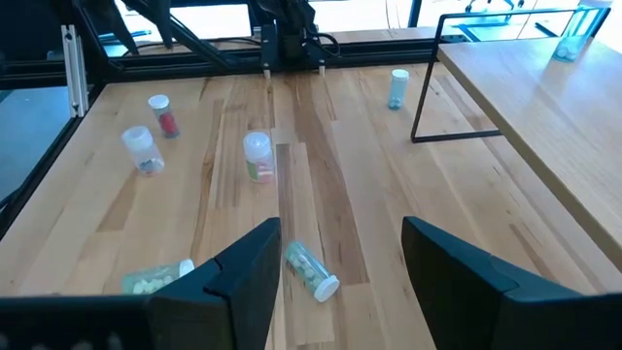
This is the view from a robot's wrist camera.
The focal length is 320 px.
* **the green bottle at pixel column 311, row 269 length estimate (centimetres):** 6.5
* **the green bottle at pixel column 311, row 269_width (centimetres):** 2.4
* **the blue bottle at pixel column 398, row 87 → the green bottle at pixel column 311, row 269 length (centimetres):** 33.2
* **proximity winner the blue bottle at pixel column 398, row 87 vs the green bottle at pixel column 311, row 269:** green bottle
